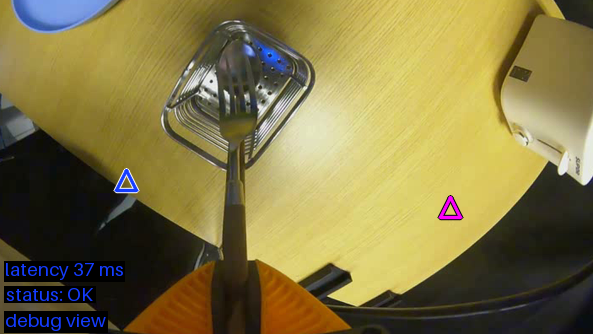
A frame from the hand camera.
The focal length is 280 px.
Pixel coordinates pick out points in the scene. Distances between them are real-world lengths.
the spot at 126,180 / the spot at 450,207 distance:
43.7 centimeters
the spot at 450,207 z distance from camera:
35.5 centimeters
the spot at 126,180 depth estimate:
28.9 centimeters
